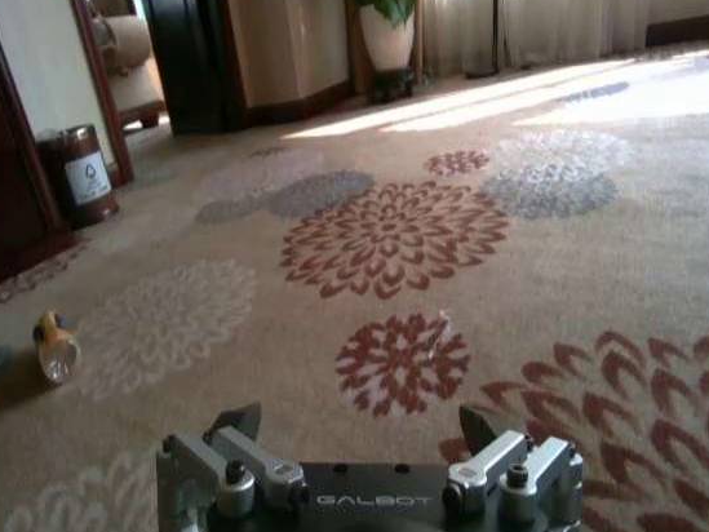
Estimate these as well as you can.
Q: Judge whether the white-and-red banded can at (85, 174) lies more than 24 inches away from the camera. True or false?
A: true
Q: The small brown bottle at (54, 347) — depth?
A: approx. 75.6 centimetres
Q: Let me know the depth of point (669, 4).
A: approx. 238.8 centimetres
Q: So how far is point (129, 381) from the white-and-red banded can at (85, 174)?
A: approx. 108.4 centimetres
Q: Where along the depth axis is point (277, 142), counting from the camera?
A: approx. 222.5 centimetres
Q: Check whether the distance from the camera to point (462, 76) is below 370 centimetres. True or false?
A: true
